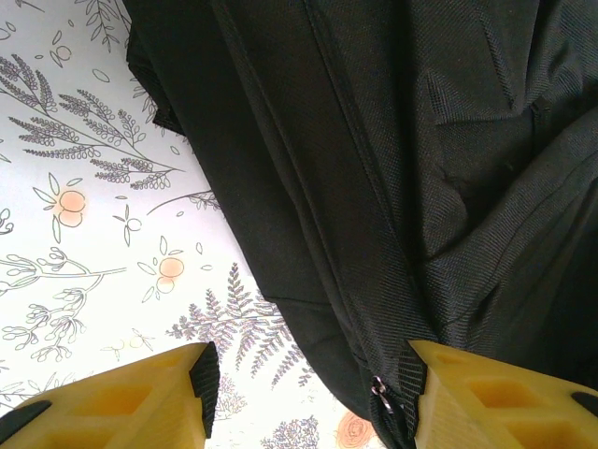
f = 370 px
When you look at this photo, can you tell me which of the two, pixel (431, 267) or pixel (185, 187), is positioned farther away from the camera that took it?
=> pixel (185, 187)
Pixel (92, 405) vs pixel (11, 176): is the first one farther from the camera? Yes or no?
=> No.
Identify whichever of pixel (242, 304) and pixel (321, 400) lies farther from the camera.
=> pixel (321, 400)
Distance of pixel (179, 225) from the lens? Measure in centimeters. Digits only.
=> 19.9
